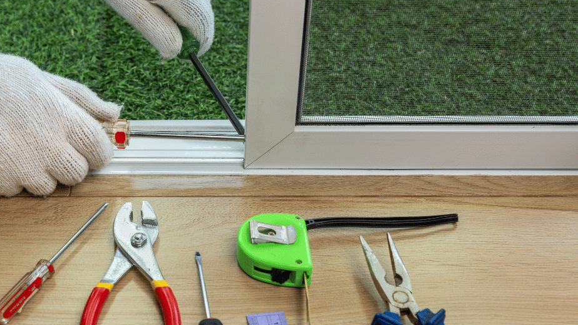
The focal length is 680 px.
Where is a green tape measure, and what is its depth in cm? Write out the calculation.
Pixel: (275, 249)
Endpoints: (244, 223), (309, 278)
Size in pixels = sqrt((309 - 244)^2 + (278 - 223)^2) = 85 px
Real size ≈ 6.1 cm
Distance from the camera = focal length * real size / size in pixels = 680 * 6.1 / 85 = 48.8 cm
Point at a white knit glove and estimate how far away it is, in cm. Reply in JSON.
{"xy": [5, 119], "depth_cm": 53.0}
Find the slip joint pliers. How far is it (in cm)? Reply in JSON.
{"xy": [119, 267], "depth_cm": 48.7}
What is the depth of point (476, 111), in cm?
57.2
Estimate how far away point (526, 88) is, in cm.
55.9
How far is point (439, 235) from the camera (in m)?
0.529
